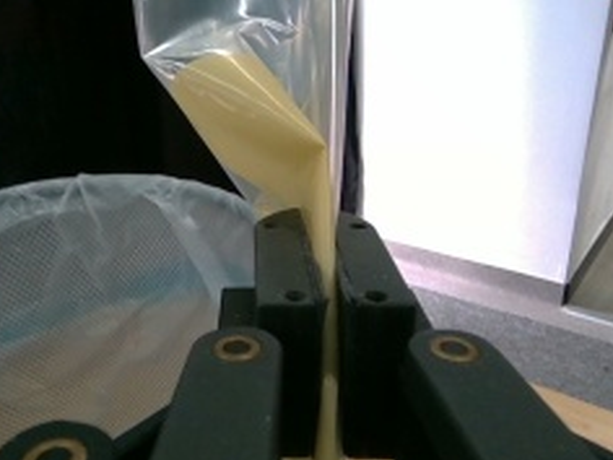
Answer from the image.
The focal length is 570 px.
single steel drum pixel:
not in this picture
packet in frame:
yep
depth reading for the surface at (463, 289):
1946 millimeters
